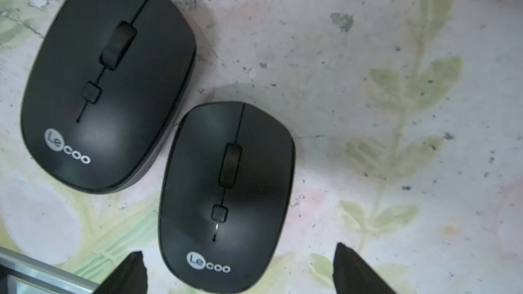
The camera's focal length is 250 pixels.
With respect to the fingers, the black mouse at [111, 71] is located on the left.
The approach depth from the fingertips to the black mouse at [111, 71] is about 1.2 in.
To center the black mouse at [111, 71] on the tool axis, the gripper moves 1.9 in to the left and 2.4 in up.
